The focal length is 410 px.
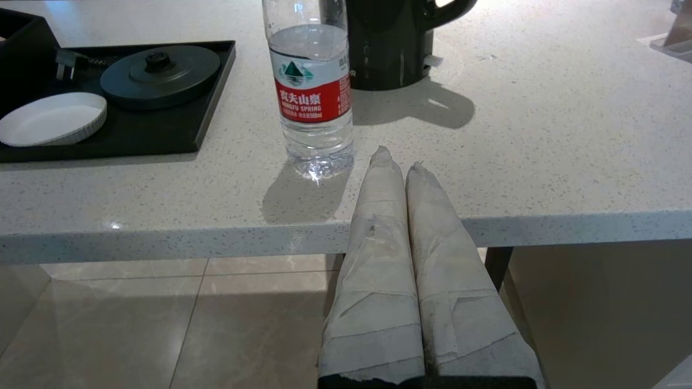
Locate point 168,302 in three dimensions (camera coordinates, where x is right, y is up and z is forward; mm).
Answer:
(-538, -330, 1249)

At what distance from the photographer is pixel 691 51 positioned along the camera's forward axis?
52.3 cm

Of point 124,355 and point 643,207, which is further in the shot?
point 124,355

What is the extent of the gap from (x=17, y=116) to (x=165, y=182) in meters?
0.19

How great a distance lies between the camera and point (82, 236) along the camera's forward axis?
33.5 cm

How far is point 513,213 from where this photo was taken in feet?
1.07

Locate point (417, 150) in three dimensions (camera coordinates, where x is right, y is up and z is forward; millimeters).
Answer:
(69, 43, 392)

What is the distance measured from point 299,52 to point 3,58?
377mm

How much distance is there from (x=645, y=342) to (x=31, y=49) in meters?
0.94

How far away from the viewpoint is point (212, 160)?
0.39 m

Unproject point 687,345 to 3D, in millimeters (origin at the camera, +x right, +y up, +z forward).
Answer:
(472, -208, 522)

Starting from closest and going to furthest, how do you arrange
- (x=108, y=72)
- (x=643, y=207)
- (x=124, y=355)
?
(x=643, y=207), (x=108, y=72), (x=124, y=355)

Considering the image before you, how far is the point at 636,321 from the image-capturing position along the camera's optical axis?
61.9 centimetres

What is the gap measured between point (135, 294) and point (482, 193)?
4.083ft

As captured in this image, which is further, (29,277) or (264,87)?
(29,277)

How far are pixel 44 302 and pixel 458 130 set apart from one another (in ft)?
4.57

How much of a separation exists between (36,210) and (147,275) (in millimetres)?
1069

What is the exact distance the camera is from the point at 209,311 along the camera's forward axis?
4.020 feet

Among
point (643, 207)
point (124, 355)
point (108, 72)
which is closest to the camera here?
point (643, 207)

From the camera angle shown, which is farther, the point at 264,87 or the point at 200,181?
the point at 264,87

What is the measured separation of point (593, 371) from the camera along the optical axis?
2.437 feet

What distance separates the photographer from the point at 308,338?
1158mm

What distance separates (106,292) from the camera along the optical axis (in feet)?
4.21
